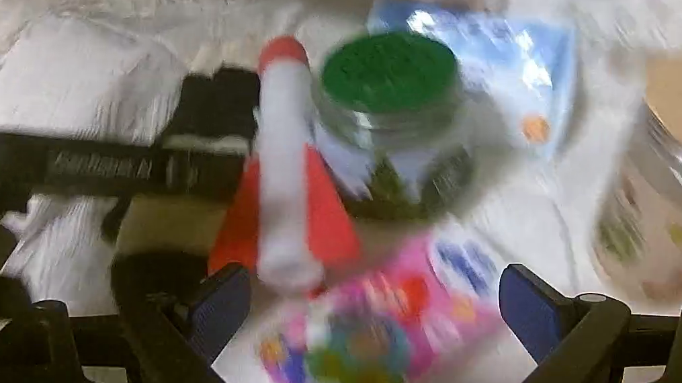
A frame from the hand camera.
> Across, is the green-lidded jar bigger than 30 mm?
Yes.
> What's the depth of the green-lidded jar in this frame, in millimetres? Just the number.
212
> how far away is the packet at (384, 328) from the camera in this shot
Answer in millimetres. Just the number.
188
